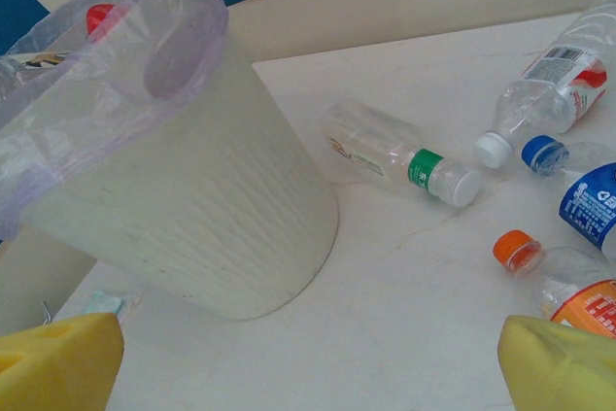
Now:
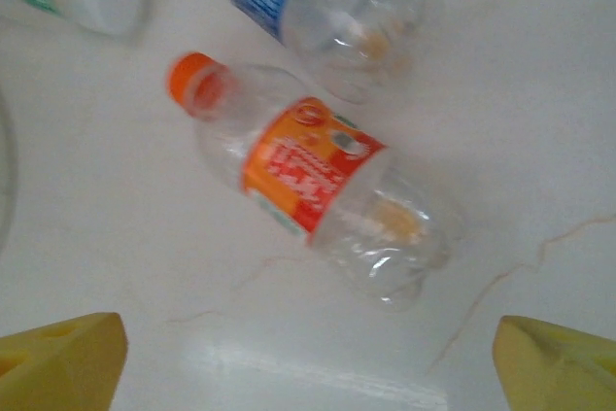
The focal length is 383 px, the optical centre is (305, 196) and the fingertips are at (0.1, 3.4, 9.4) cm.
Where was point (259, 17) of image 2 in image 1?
[587, 225]
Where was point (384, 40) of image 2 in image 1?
out of view
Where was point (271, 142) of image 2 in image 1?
[595, 295]
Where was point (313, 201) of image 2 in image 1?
out of view
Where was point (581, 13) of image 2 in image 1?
out of view
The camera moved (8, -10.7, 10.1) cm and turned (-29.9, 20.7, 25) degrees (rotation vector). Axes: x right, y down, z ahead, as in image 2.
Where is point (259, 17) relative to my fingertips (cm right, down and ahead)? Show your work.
In image 1: (587, 225)
Lens distortion: small
Corrected for the turn = (587, 225) rotated by (29.9, -20.7, -25) degrees = (385, -67)
Parallax in x = 385 - 259 = 126 px
Pixels from centre = 385 - 305 = 80 px
Depth = (focal length × move right - pixels from centre × move ahead) / parallax = (383 × 8 - 80 × 10.1) / 126 = (3064 - 808) / 126 = 2256 / 126 = 17.9 cm
Right of the camera = (x - centre x) × depth / focal length = (259 - 305) × 17.9 / 383 = -2.1 cm
Down from the camera = (y - centre y) × depth / focal length = (17 - 196) × 17.9 / 383 = -8.4 cm
Offset = (right, down, depth) - fingertips = (-2.1, -8.4, 17.9) - (0.1, 3.4, 9.4) = (-2.2, -11.8, 8.5) cm
Would closing now pinch that exact spot? no
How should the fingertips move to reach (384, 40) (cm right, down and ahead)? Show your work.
In image 1: out of view, so can't triangulate
Estimated depth ≈ 14.6 cm
Right of the camera = (x - centre x) × depth / focal length = (384 - 305) × 14.6 / 383 = 3.0 cm
Down from the camera = (y - centre y) × depth / focal length = (40 - 196) × 14.6 / 383 = -5.9 cm
Offset = (right, down, depth) - fingertips = (3.0, -5.9, 14.6) - (0.1, 3.4, 9.4) = (2.9, -9.3, 5.2) cm
Would closing now pinch that exact spot? no
